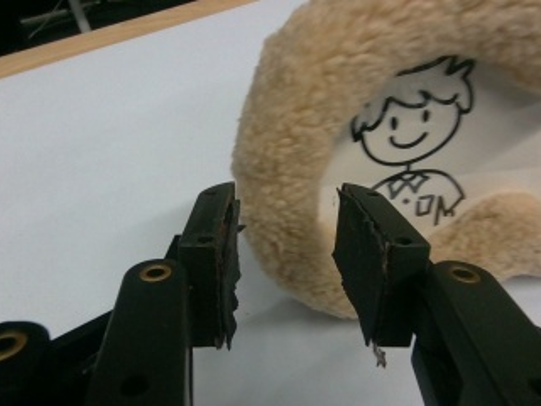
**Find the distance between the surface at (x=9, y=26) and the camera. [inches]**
I'd say 51.6 inches.

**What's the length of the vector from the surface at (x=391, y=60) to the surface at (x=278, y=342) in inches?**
4.5 inches or so.

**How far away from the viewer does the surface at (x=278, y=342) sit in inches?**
Close to 6.1 inches.

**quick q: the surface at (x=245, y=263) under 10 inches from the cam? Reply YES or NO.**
YES

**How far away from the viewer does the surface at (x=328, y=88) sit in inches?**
Its depth is about 4.1 inches.

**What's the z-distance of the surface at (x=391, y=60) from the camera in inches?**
Depth: 4.1 inches.

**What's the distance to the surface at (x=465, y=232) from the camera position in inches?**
5.8 inches, roughly.

